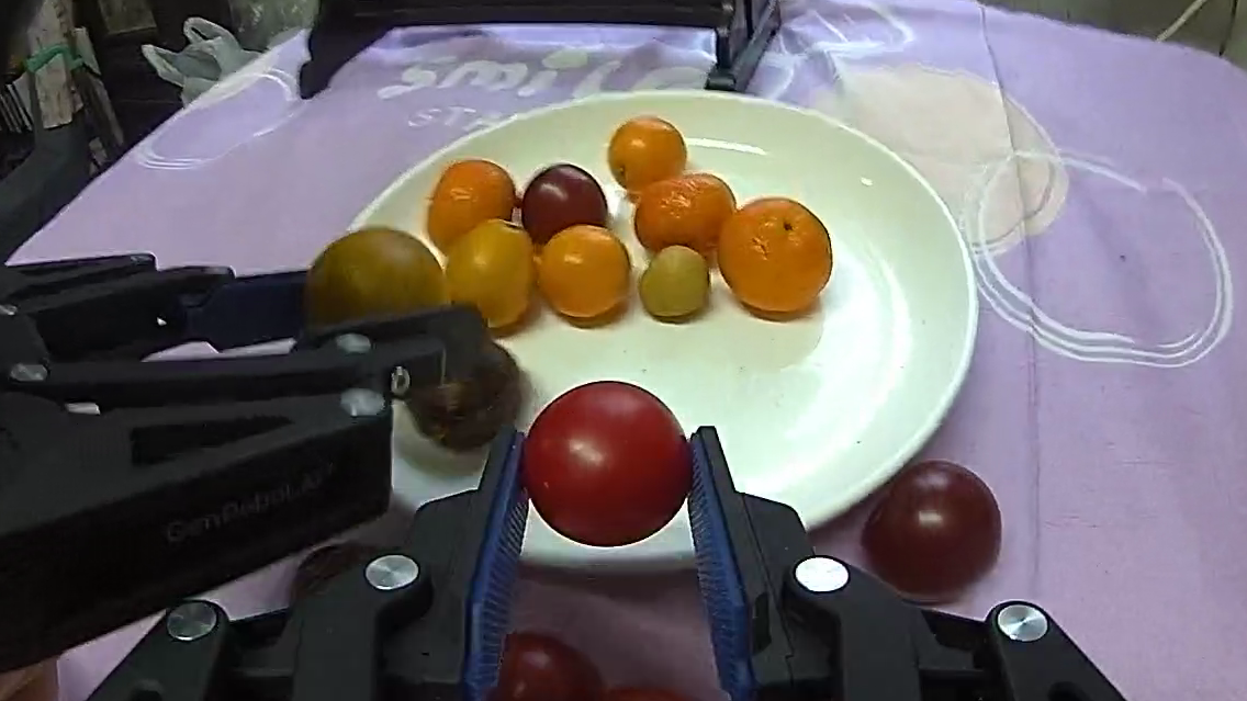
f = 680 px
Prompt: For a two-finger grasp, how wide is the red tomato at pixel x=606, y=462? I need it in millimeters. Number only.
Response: 28

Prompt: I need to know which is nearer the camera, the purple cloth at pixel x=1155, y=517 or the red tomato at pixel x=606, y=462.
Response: red tomato

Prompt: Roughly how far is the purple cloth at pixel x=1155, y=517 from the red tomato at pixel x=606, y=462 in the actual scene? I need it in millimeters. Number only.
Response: 201

